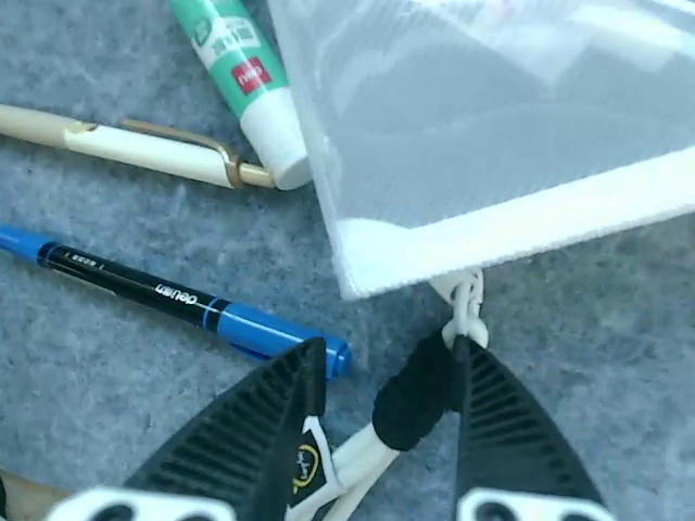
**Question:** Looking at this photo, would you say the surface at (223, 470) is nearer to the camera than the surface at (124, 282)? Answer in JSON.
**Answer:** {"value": true}

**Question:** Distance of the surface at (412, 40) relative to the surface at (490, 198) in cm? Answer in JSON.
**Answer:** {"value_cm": 4.8}

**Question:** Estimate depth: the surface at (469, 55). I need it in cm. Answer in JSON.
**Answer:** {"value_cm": 12.9}

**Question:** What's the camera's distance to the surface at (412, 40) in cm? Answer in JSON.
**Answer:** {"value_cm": 13.4}

